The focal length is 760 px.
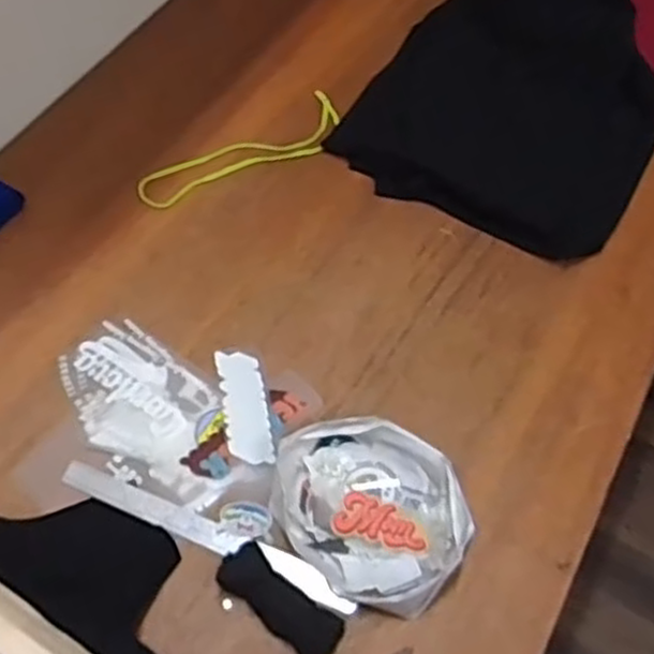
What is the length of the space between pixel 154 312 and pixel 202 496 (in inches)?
9.46

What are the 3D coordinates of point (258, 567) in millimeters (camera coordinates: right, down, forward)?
(-68, 236, 780)

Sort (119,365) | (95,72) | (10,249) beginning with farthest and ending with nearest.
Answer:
(95,72) > (10,249) > (119,365)

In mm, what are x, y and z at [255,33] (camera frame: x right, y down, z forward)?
(-117, -478, 1203)

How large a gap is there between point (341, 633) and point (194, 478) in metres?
0.216

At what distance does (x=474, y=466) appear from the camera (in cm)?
83.6

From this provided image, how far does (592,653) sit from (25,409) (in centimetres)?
114.4

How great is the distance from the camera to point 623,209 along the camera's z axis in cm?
100.7

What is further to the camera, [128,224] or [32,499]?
[128,224]

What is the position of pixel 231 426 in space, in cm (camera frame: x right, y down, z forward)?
(-10.7, 10.8, 86.1)

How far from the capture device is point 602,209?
3.271 ft

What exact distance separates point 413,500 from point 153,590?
0.274 m

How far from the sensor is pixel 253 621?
759 millimetres

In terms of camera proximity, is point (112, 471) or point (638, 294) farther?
point (638, 294)

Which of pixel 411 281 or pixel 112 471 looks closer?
pixel 112 471

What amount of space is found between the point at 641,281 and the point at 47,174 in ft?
2.621

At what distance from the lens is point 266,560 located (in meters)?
0.789

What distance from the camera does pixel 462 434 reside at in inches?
33.61

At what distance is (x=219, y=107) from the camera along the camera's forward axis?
3.640ft

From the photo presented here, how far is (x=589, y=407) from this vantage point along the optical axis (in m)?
0.872

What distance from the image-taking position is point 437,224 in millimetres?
994

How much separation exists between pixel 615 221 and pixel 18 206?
2.620ft

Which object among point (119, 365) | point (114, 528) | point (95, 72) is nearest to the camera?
point (114, 528)
